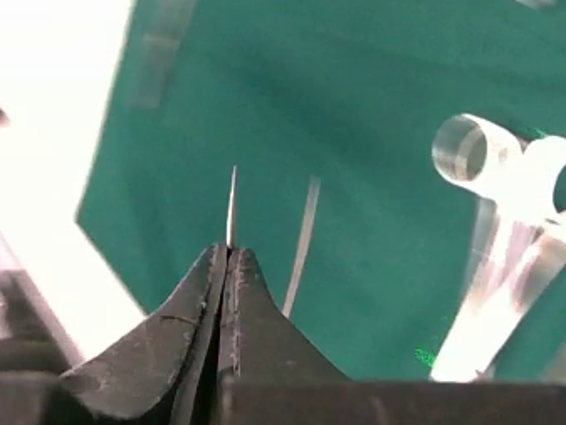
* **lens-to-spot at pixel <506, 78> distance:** 269 mm.
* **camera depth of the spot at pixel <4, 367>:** 557 mm.
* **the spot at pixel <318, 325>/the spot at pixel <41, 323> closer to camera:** The spot at pixel <318, 325>.
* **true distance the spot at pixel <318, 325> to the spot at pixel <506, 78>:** 163 mm.
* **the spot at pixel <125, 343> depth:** 91 mm.
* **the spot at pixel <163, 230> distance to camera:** 448 mm.
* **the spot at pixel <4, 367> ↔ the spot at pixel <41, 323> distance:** 50 mm.
